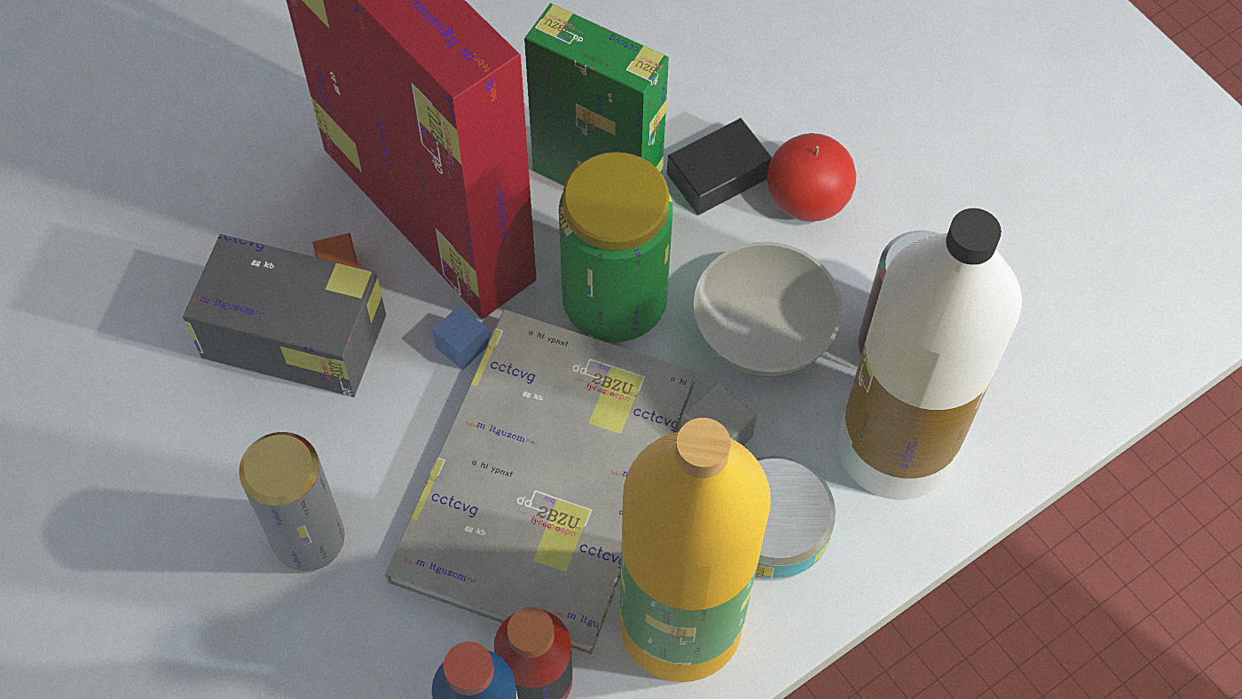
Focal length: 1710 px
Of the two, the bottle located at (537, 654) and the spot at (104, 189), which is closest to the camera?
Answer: the bottle located at (537, 654)
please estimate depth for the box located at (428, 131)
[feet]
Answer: 3.8 feet
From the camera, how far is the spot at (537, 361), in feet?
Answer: 4.3 feet
